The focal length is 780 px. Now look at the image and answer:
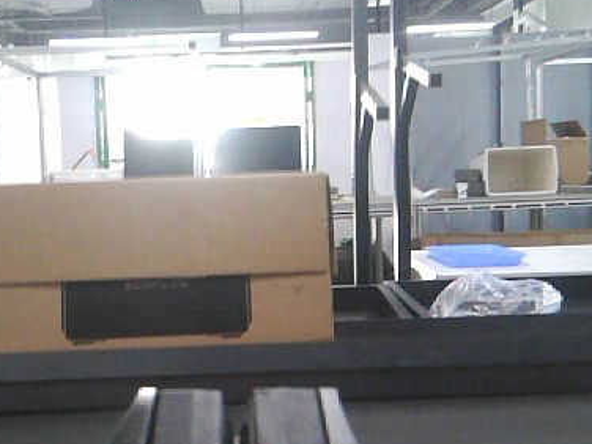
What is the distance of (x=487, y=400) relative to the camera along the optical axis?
0.99 metres

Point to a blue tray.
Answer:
(474, 257)

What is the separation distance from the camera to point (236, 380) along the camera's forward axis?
985 millimetres

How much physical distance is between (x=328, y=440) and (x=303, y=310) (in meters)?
0.92

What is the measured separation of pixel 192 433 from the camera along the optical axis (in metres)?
0.09

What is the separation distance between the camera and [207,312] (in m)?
1.00

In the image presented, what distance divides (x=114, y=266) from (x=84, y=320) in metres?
0.08

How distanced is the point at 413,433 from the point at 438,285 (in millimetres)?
1153

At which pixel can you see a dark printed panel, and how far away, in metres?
(158, 309), 0.990 metres

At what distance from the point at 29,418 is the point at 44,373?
59 millimetres

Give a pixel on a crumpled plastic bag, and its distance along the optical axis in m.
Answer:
(495, 296), 1.763 m

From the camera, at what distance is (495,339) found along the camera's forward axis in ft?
3.33

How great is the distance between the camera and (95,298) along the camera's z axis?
3.221 ft

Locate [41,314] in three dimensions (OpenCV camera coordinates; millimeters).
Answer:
(-327, 119, 974)

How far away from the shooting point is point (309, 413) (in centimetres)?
10.1

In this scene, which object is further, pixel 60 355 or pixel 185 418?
pixel 60 355

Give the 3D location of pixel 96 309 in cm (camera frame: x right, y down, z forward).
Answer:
(-25.7, 11.3, 98.2)

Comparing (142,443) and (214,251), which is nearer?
(142,443)

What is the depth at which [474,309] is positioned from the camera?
1.79 meters
